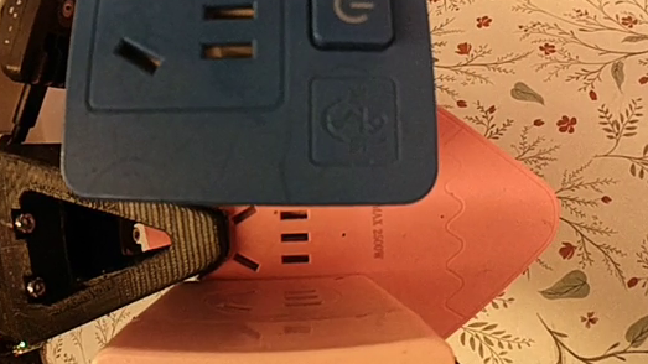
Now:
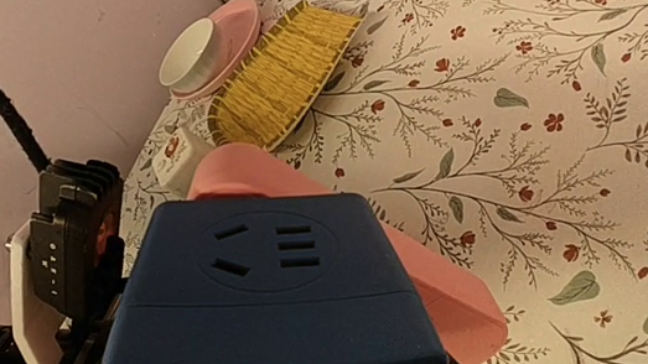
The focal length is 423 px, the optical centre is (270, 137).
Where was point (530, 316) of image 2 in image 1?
[519, 305]
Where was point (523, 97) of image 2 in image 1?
[540, 94]
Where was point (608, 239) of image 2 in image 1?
[604, 244]
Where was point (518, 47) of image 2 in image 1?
[541, 48]
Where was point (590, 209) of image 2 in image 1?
[590, 213]
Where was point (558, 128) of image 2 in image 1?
[570, 130]
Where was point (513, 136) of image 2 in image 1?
[525, 129]
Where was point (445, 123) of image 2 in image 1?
[459, 103]
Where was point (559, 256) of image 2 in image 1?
[555, 252]
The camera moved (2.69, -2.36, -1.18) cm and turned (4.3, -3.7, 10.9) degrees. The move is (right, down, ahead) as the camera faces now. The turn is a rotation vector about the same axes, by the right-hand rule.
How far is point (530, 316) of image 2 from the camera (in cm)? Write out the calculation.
Same point in image 1: (519, 305)
Lens distortion: too large to triangulate
Estimated depth ≈ 21.7 cm
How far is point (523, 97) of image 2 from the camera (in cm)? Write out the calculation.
Same point in image 1: (540, 94)
Lens distortion: too large to triangulate
Estimated depth ≈ 29.5 cm
